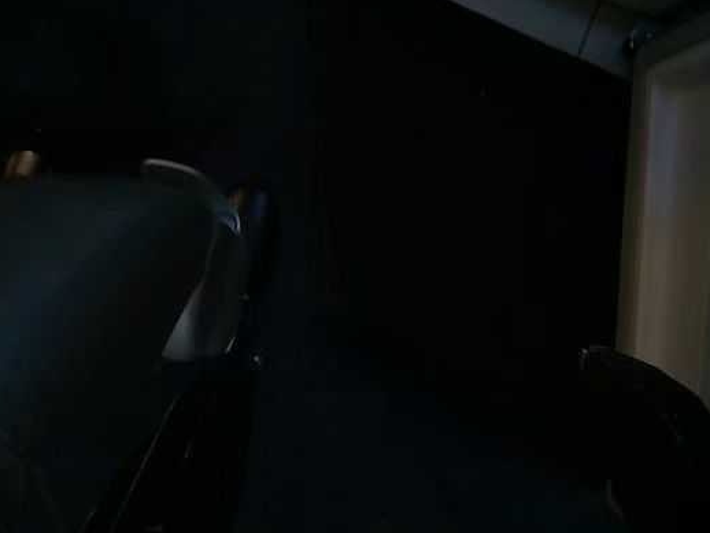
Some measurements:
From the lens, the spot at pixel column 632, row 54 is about 658 millimetres away.
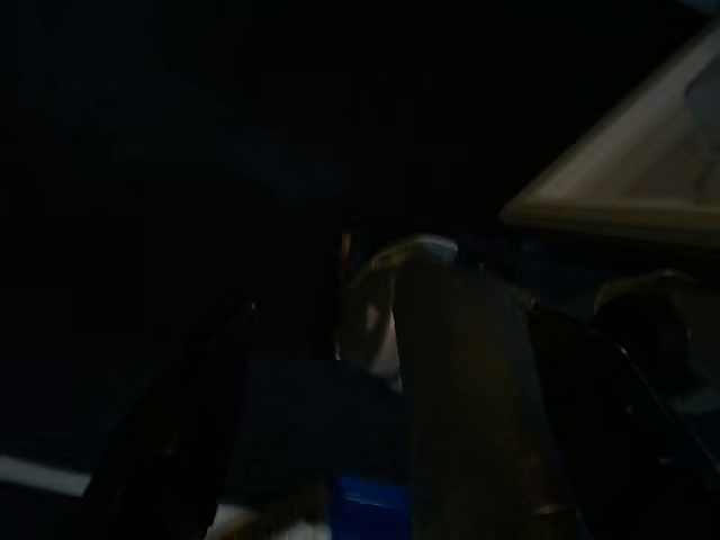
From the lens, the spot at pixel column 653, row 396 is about 73 millimetres away.
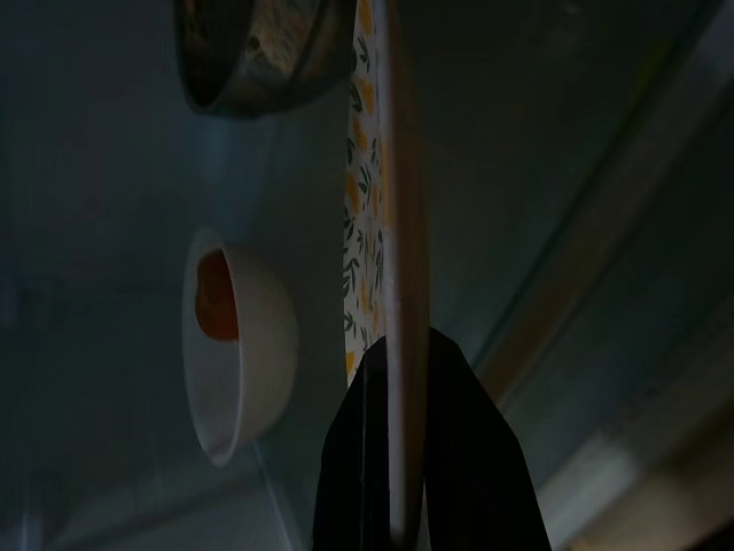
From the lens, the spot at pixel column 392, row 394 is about 71 millimetres away.
